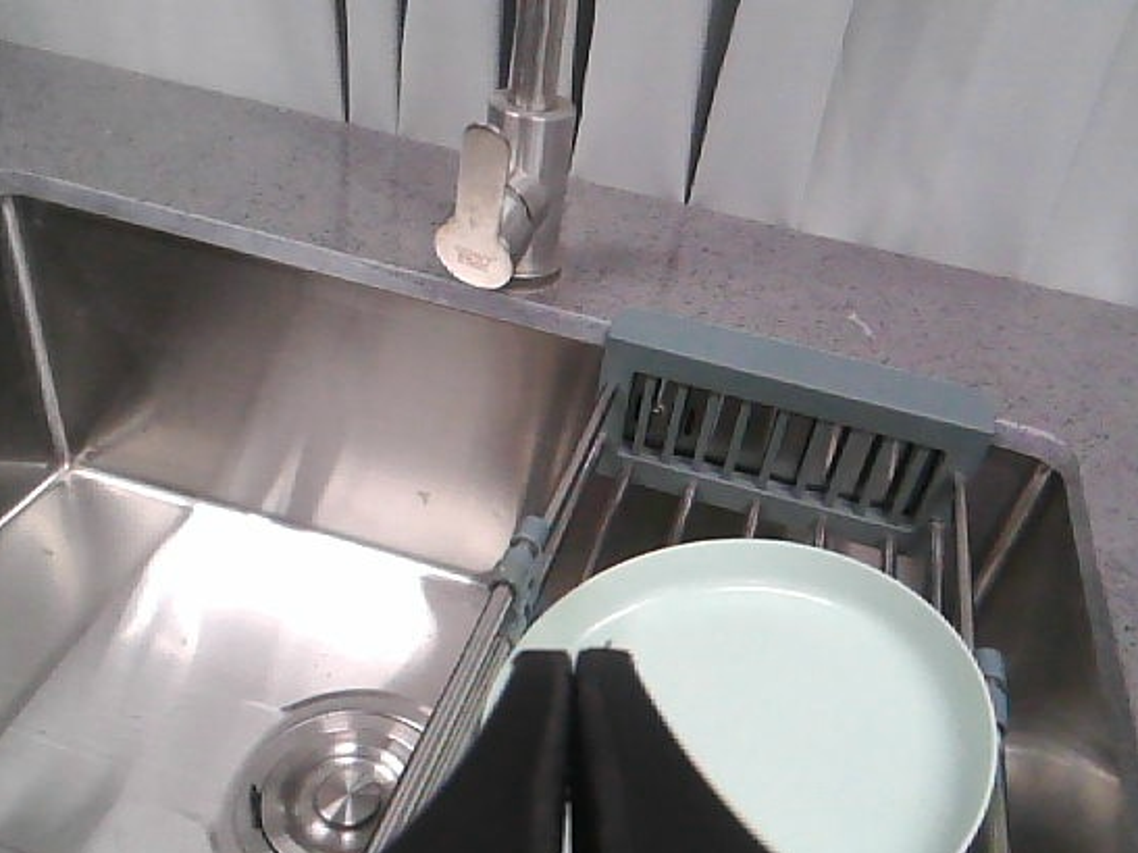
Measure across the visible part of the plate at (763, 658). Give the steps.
Real span ≈ 17.0 cm
Edges: (638, 557), (974, 829)
Span in pixels = √((974 − 638)² + (829 − 557)²) = 432 px
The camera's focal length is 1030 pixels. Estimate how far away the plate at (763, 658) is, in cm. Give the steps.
Depth = focal length × real span ÷ span in pixels = 1030 × 17.0 ÷ 432 = 40.5 cm
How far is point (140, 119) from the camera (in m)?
0.675
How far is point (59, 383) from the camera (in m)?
0.641
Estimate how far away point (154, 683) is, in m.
0.578
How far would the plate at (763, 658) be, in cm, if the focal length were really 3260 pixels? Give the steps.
Depth = focal length × real span ÷ span in pixels = 3260 × 17.0 ÷ 432 = 128.3 cm
